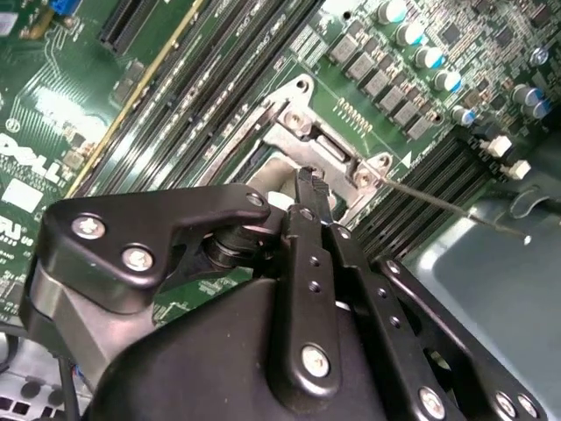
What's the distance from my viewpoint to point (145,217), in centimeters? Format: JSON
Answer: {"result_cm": 8.3}
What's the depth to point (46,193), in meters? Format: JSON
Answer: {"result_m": 0.154}
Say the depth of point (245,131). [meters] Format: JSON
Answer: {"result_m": 0.154}
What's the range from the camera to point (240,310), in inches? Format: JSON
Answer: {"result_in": 3.0}
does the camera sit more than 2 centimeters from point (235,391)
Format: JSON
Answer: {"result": true}
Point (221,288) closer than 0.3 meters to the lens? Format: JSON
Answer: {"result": true}
